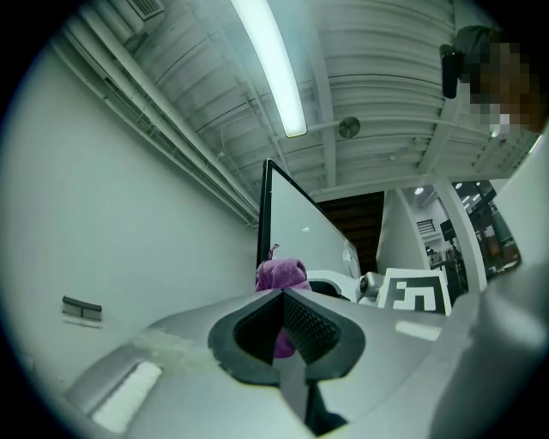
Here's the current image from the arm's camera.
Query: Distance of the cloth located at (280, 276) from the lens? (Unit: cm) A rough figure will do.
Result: 15 cm.
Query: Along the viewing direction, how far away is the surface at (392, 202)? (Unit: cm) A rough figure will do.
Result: 187 cm.
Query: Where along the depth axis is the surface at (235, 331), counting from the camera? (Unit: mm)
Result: 55 mm.
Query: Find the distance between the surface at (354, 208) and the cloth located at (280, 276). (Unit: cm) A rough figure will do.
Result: 255 cm.
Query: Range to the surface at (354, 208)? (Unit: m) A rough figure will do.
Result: 2.24 m.
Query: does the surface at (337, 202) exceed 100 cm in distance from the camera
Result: Yes.
